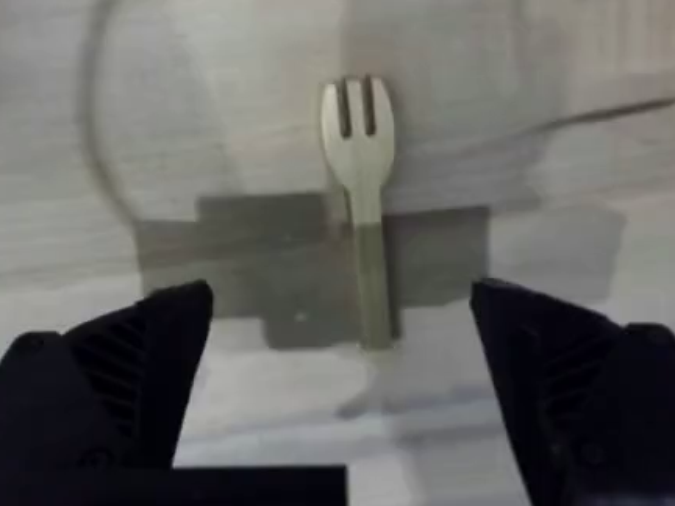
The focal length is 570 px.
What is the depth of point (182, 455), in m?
0.266
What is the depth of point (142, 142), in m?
0.204
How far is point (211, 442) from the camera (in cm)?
26.3
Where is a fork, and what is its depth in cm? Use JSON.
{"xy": [363, 188], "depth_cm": 21.0}
